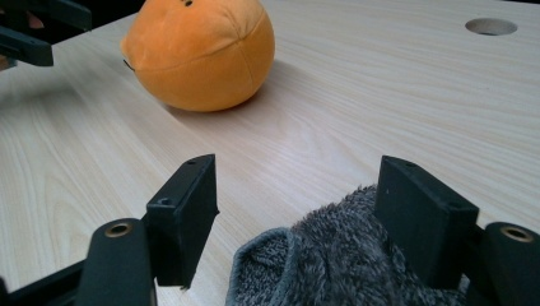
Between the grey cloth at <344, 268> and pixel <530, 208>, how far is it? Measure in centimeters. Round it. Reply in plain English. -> The straight-line distance between pixel <530, 208> and the grey cloth at <344, 268> is 13 centimeters.
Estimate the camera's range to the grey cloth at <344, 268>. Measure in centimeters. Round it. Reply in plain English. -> In this image, the depth of the grey cloth at <344, 268> is roughly 11 centimeters.
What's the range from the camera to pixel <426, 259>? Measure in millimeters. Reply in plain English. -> The estimated depth of pixel <426, 259> from the camera is 74 millimeters.
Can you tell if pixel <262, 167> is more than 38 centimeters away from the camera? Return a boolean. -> False
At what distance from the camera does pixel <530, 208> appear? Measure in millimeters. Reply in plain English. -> The range from the camera to pixel <530, 208> is 160 millimeters.
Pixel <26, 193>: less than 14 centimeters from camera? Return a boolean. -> False
